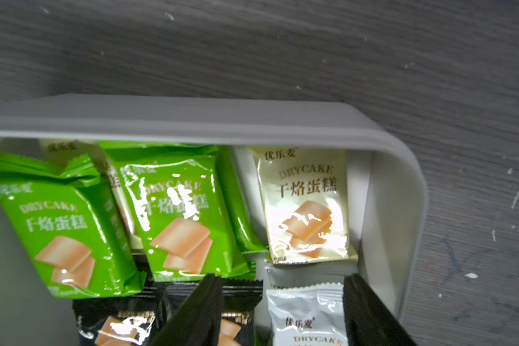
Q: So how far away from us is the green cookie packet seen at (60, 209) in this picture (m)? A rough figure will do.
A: Its depth is about 0.11 metres.
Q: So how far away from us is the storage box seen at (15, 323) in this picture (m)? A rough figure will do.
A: Its depth is about 0.11 metres.
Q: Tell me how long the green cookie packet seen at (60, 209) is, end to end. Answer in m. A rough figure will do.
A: Probably 0.07 metres.
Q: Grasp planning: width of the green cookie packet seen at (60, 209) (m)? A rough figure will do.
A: The green cookie packet seen at (60, 209): about 0.04 metres.
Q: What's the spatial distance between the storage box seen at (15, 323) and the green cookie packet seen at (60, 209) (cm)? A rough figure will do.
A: About 6 centimetres.
